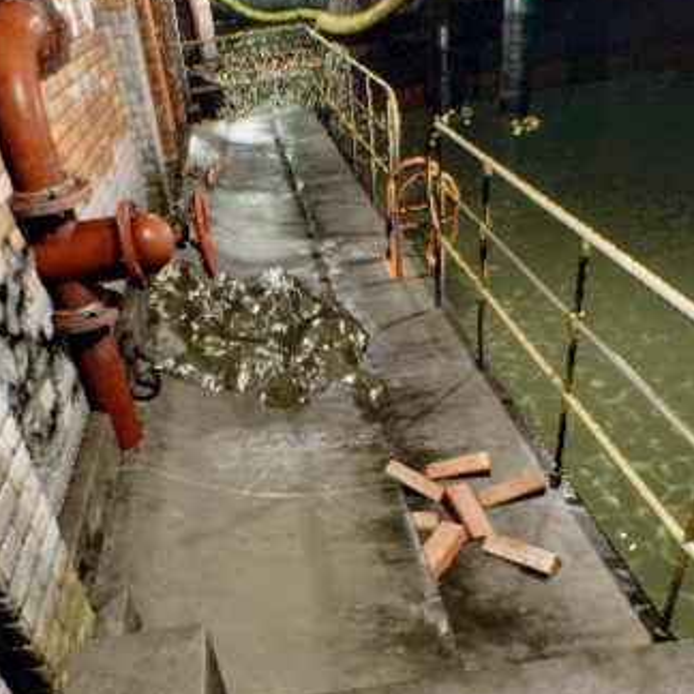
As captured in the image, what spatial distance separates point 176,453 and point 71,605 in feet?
4.72

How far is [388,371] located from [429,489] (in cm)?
131

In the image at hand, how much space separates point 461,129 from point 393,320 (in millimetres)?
13721

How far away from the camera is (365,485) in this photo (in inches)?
136

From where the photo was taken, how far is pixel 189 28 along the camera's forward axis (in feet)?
62.2

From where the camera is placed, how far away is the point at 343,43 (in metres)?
19.7

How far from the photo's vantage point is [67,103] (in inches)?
154

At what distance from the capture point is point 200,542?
2897mm

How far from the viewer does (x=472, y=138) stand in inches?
758

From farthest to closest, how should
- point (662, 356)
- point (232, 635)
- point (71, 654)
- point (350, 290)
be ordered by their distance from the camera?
1. point (662, 356)
2. point (350, 290)
3. point (232, 635)
4. point (71, 654)

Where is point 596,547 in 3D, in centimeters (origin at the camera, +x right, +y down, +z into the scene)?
(113, 93, 313)

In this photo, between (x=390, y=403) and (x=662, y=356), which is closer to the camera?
(x=390, y=403)

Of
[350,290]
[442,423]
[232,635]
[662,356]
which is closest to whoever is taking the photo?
[232,635]

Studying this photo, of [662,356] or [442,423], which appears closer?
[442,423]

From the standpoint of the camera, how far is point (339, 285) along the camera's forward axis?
6.06 m

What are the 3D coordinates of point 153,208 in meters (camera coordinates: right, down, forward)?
(-1.74, -1.18, 6.16)

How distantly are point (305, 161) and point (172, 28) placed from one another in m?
2.78

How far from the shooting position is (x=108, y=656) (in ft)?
6.20

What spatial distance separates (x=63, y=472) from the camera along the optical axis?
266 centimetres

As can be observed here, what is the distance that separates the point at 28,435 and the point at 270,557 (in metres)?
1.17

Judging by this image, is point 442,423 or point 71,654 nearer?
point 71,654

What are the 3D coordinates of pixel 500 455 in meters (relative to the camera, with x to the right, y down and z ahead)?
(0.82, 0.62, 3.79)

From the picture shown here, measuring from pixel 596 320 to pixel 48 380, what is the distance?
15.6 metres
